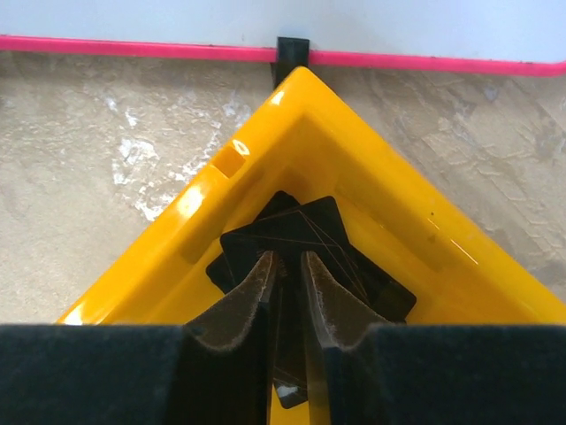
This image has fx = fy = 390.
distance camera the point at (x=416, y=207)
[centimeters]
That's 10.7 centimeters.
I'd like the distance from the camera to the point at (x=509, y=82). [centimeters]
Roughly 19.6 centimeters.
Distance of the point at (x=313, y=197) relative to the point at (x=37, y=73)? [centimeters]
Roughly 14.2 centimeters.
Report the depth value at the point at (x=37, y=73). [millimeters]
The point at (x=37, y=73) sits about 183 millimeters away.
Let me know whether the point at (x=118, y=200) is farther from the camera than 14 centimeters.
Yes
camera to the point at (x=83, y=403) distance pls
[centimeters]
That's 3.0 centimeters.
